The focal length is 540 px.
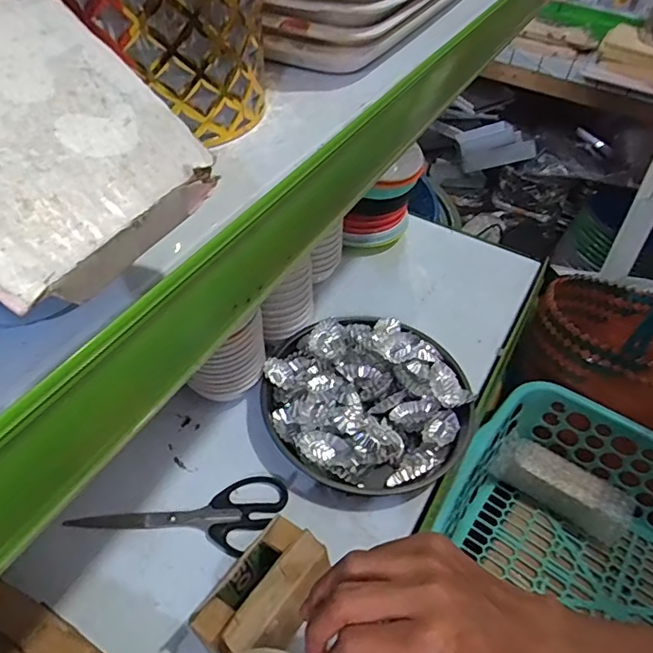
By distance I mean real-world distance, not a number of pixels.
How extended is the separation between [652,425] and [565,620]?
0.47m

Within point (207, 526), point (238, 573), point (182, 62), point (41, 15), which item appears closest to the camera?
point (41, 15)

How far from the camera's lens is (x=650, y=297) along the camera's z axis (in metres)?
0.80

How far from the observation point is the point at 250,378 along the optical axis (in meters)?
0.55

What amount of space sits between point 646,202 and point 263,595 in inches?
28.83

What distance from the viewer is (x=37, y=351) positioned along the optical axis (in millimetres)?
162

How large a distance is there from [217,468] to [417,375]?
0.23 meters

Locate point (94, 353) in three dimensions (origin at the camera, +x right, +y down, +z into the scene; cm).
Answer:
(-7.0, 0.8, 16.1)

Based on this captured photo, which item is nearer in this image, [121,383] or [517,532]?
[121,383]

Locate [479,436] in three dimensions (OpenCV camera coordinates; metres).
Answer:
(0.192, 0.138, 0.672)

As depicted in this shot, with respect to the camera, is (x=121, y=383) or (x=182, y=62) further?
(x=182, y=62)

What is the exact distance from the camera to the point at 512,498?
0.75 metres

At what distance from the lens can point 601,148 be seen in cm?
228.7

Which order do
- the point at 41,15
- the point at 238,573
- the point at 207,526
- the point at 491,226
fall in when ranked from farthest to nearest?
1. the point at 491,226
2. the point at 207,526
3. the point at 238,573
4. the point at 41,15

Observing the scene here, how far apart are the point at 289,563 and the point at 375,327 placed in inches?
11.50

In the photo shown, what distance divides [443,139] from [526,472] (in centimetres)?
181.1

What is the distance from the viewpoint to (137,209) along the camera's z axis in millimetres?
144

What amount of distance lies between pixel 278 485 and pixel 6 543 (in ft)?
1.22

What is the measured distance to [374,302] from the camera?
713 mm

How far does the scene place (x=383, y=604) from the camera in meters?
0.27

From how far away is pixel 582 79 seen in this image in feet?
5.90

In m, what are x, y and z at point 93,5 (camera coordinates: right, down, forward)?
(-0.088, -0.122, 0.203)

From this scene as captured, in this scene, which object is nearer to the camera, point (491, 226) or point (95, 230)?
point (95, 230)
